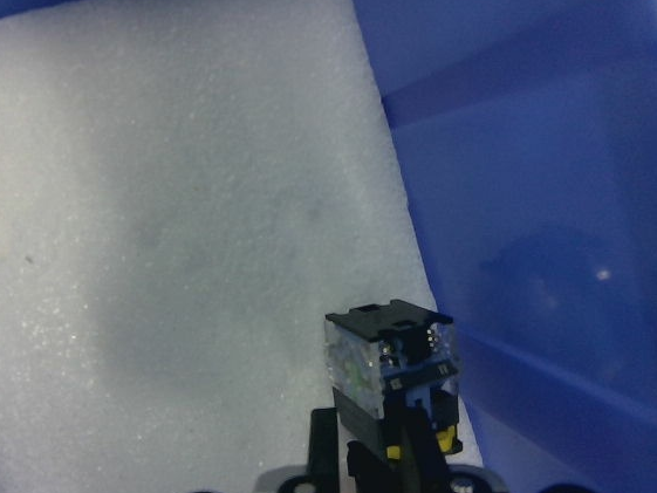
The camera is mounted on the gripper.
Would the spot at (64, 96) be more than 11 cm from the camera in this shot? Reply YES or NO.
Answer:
YES
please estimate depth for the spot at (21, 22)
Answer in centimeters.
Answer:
Roughly 15.9 cm
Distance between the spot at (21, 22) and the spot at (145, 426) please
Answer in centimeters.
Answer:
Roughly 12.9 cm
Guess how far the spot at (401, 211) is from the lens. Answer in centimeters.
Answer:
Roughly 19.5 cm
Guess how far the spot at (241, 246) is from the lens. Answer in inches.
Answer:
Roughly 7.1 in
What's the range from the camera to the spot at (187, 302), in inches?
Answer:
Roughly 6.9 in
